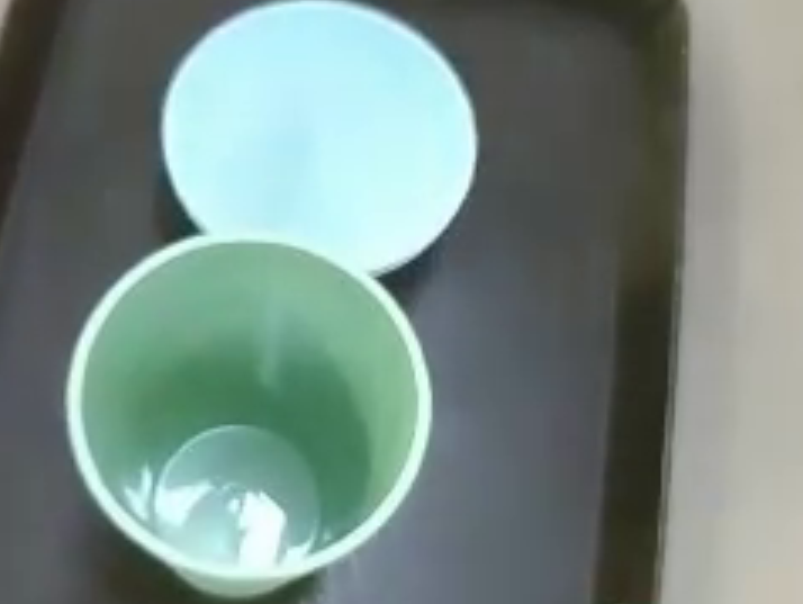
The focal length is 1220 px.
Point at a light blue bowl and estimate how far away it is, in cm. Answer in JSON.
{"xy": [318, 119], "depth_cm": 44.4}
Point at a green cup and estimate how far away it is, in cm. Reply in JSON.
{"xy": [251, 406], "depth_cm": 42.6}
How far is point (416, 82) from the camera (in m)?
0.452
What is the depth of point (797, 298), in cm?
50.6
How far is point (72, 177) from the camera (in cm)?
48.2
